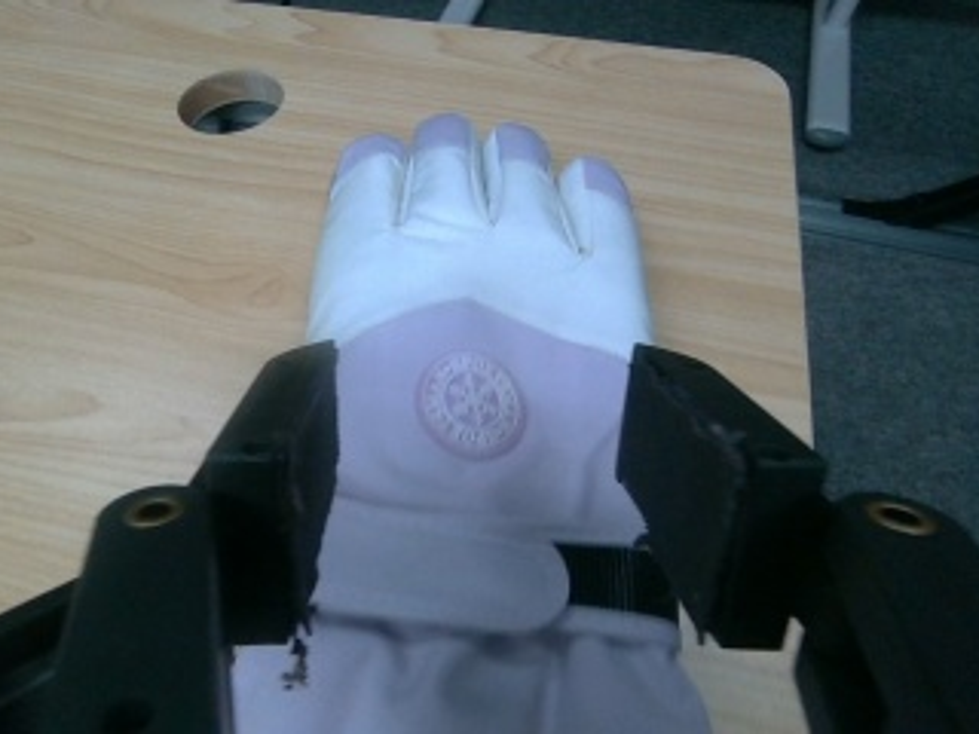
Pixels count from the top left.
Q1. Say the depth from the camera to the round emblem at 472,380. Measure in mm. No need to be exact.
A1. 176 millimetres

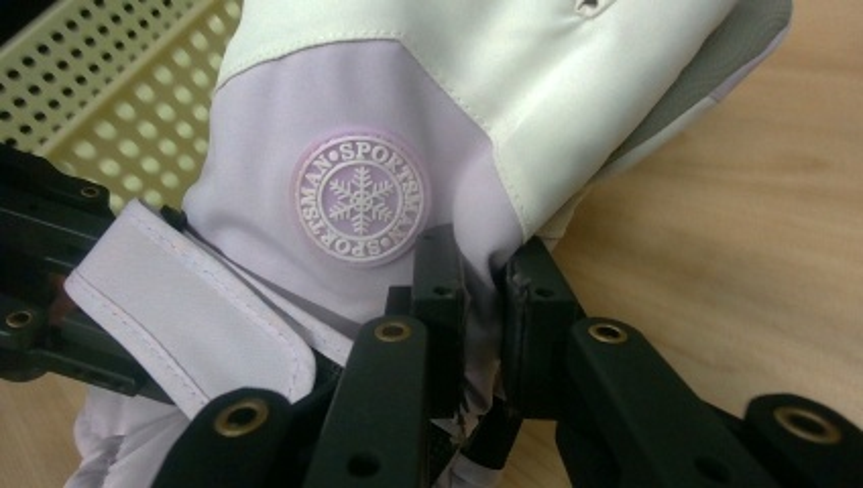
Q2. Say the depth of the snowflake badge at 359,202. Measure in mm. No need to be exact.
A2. 90 millimetres

